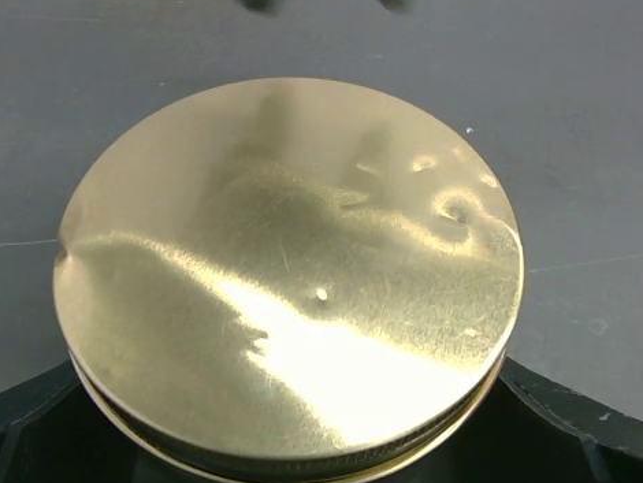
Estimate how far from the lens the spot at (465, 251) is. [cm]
9.2
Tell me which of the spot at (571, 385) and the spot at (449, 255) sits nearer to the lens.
spot at (449, 255)
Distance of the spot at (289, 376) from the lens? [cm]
7.8
